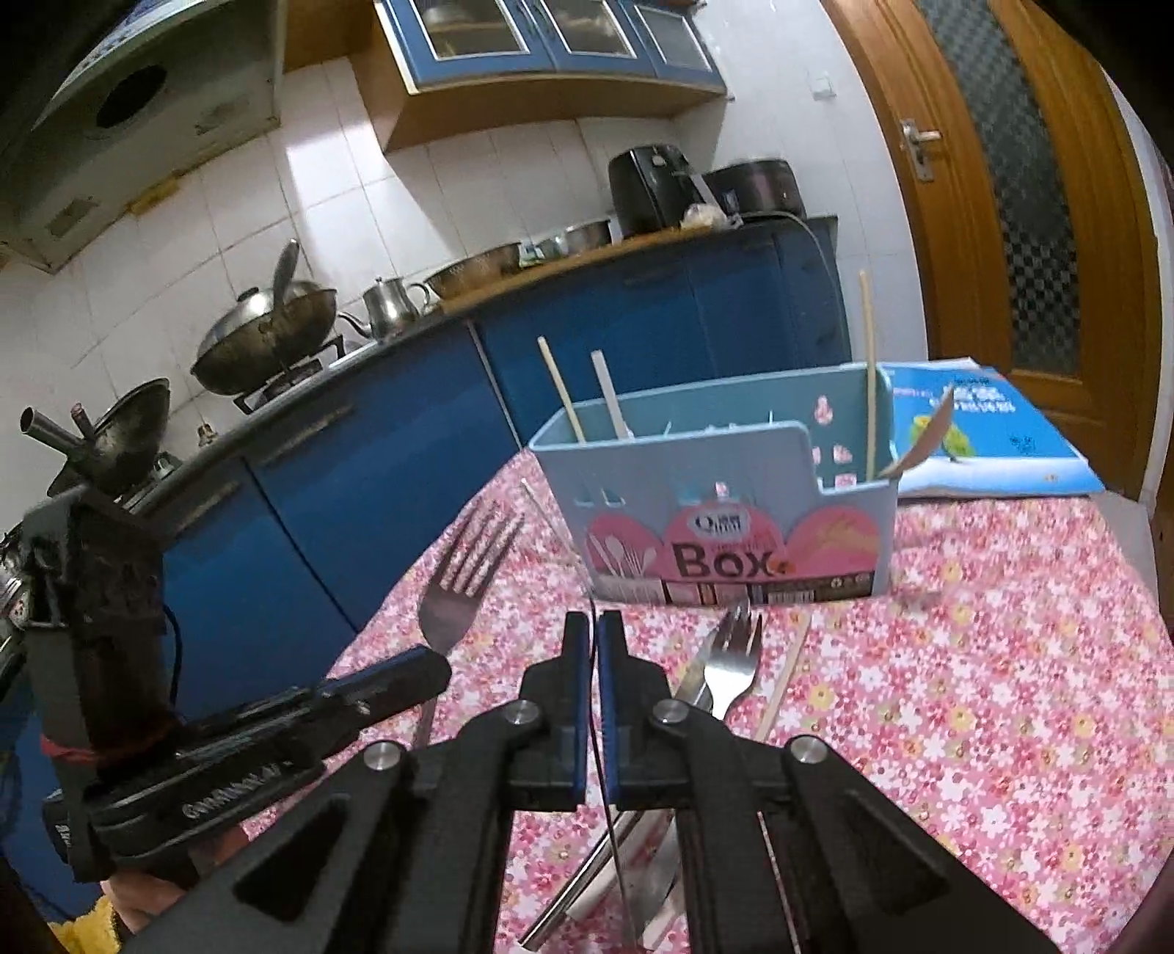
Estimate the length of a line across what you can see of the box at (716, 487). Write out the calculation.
Physical size ≈ 12.6 cm
Edge pixels: (704, 382), (729, 602)
Size in the image = √((729 − 704)² + (602 − 382)²) = 221 px
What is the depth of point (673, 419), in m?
0.263
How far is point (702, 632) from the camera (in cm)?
23.5
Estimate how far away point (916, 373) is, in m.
0.398
